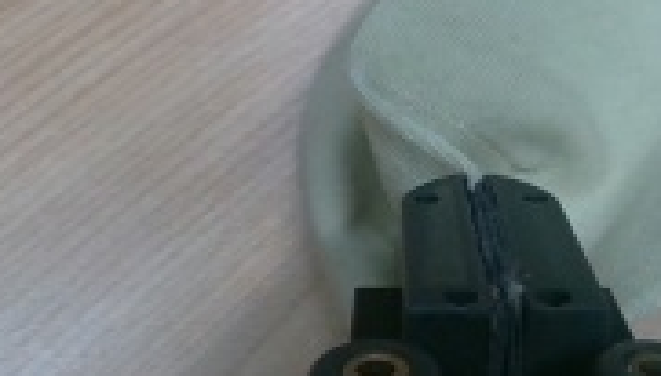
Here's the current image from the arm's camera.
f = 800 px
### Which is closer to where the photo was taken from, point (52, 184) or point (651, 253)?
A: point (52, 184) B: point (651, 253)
B

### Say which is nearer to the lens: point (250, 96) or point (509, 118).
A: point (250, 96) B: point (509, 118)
B

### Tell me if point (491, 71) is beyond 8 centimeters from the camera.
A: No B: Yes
B

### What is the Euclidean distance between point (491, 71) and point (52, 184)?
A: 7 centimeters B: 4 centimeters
A

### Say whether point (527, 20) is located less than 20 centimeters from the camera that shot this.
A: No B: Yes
B

